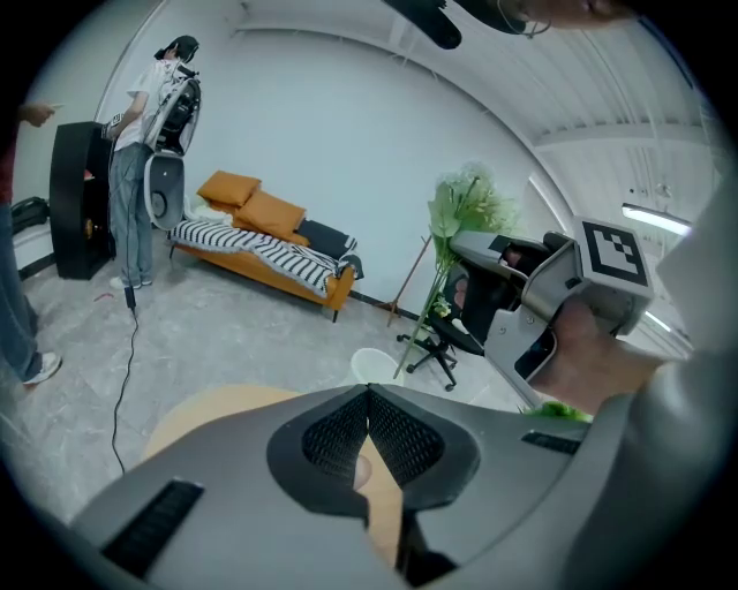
Prompt: How much distance separates the camera from the vase at pixel (371,367)?
[A] 113 centimetres
[B] 24 centimetres
[C] 52 centimetres
Response: [B]

Prompt: Estimate how far from the lens the orange sofa at pixel (256,269) is.
[A] 114 centimetres
[B] 241 centimetres
Response: [A]

Prompt: How far is the spot at (329,153) from where the picture was taken?
[A] 138 centimetres
[B] 72 centimetres
Response: [A]

Prompt: The vase at pixel (371,367) to the orange sofa at pixel (256,269), how far?
[A] 207 centimetres
[B] 125 centimetres
Response: [B]

Prompt: Looking at this photo, what's the depth of the spot at (349,279)?
[A] 69 centimetres
[B] 223 centimetres
[C] 124 centimetres
[D] 400 centimetres
Response: [C]

Prompt: Depth to the spot at (397,435), please.
[A] 16 centimetres
[B] 8 centimetres
Response: [B]

